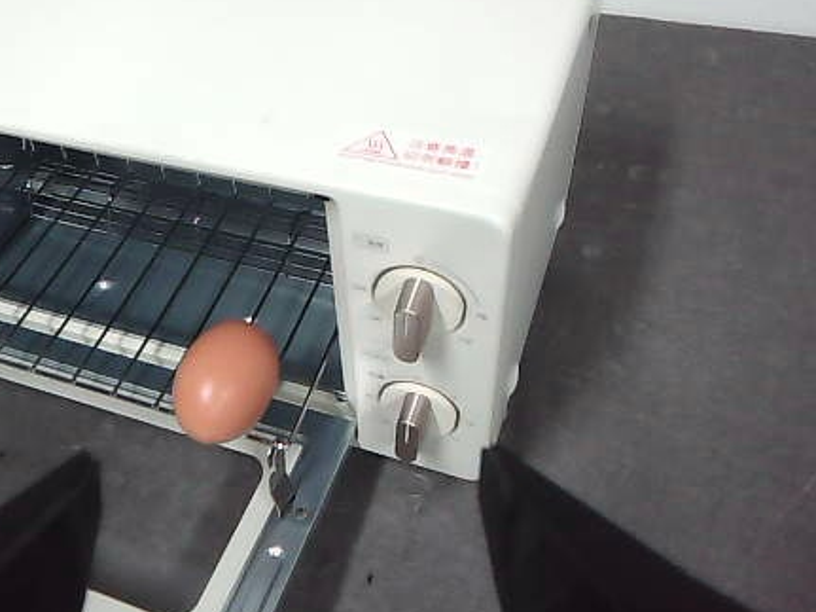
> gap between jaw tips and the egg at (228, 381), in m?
0.240m.
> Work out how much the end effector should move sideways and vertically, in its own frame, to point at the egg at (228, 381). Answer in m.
0.026m to the left, 0.102m down.
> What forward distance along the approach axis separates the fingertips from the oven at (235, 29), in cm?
28.2cm.
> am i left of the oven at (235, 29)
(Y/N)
N.
